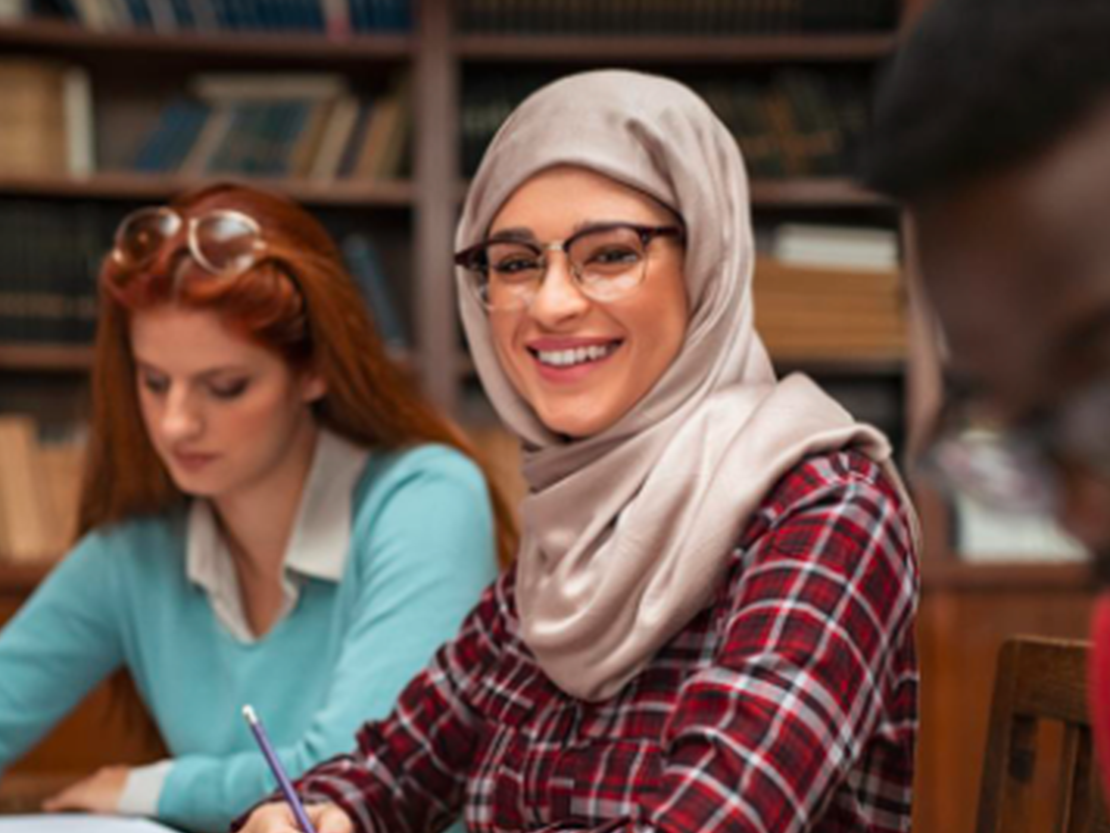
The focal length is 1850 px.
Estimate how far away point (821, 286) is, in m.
3.678
